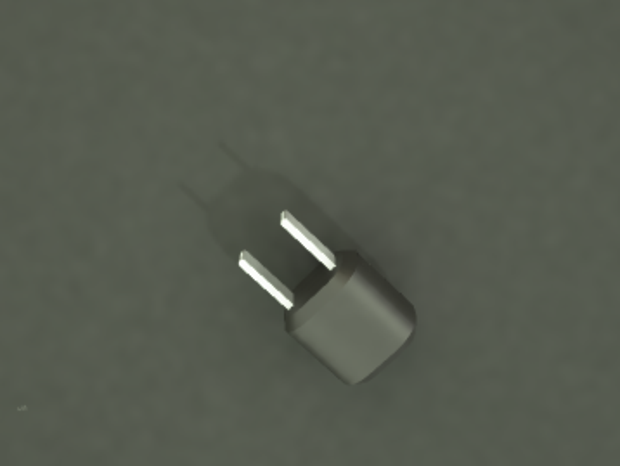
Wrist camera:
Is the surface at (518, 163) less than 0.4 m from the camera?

yes

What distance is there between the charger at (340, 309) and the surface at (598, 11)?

The distance of the charger at (340, 309) from the surface at (598, 11) is about 0.081 m.

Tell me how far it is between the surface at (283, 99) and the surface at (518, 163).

Measured point to point, the surface at (283, 99) and the surface at (518, 163) are 0.053 m apart.

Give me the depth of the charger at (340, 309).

Seen from the camera, the charger at (340, 309) lies at a depth of 0.177 m.

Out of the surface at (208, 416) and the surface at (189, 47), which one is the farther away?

Measured from the camera, the farther of the surface at (208, 416) and the surface at (189, 47) is the surface at (208, 416).

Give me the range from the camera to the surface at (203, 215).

Looking through the camera, the surface at (203, 215) is about 0.190 m away.

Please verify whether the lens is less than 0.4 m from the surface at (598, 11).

yes

